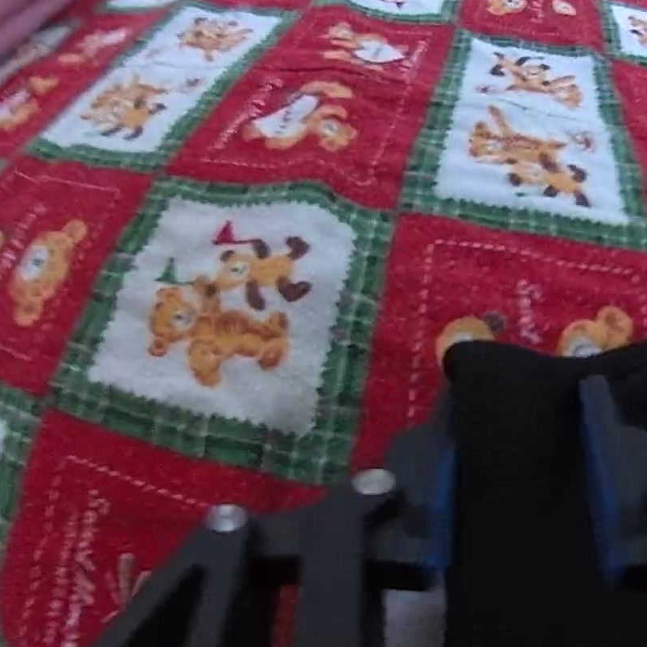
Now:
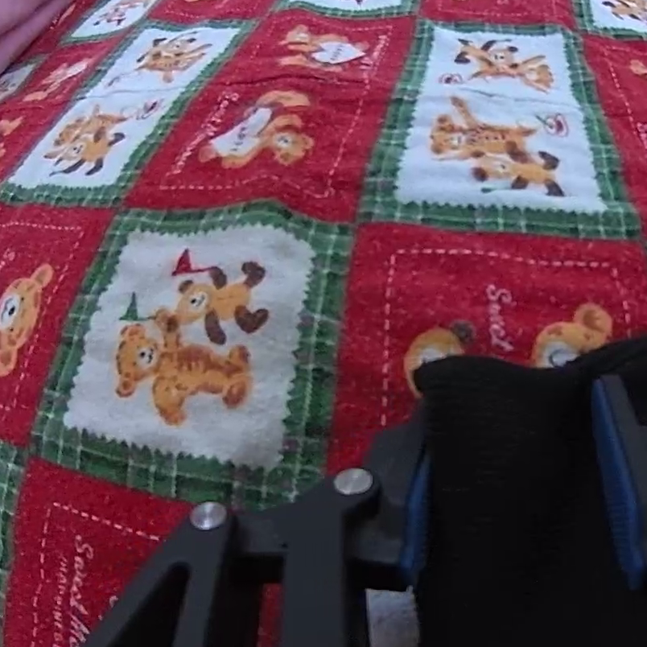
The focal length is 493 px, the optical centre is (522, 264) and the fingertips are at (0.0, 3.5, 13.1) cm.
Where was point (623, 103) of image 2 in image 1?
[646, 127]
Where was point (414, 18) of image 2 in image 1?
[452, 27]
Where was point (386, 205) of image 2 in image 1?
[426, 198]
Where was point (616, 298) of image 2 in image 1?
[635, 303]
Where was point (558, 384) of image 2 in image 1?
[569, 379]
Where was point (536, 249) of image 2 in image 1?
[565, 252]
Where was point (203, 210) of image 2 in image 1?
[247, 185]
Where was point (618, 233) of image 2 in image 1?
[639, 245]
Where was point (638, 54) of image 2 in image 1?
out of view
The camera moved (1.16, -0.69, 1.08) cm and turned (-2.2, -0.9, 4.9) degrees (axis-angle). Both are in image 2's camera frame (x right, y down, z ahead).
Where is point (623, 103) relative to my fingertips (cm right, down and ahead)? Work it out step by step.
Same point in image 1: (646, 127)
Lens distortion: small
With the camera's turn undone = (646, 127) rotated by (2.2, 0.9, -4.9) degrees = (643, 95)
Disparity in x = 643 - 623 = 20 px
Pixels from centre = 643 - 522 = 121 px
Depth = (focal length * move right - pixels from centre * move ahead) / disparity = (493 * 1.16 - 121 * 1.08) / 20 = (571.88 - 130.68) / 20 = 441.2 / 20 = 22.1 cm
Right of the camera ≈ 4.8 cm
Down from the camera ≈ -7.6 cm
From the fingertips = (right, down, depth) - fingertips = (4.8, -7.6, 22.1) - (0.0, 3.5, 13.1) = (4.8, -11.1, 9.0) cm
If I closed now, would that point be between the fingertips? no
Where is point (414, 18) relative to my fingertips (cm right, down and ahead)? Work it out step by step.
Same point in image 1: (452, 27)
Lens distortion: too large to triangulate
Estimated depth ≈ 24.6 cm
Right of the camera ≈ -6.1 cm
Down from the camera ≈ -13.7 cm
From the fingertips = (right, down, depth) - fingertips = (-6.1, -13.7, 24.6) - (0.0, 3.5, 13.1) = (-6.1, -17.2, 11.5) cm
If I closed now, would that point be between the fingertips? no
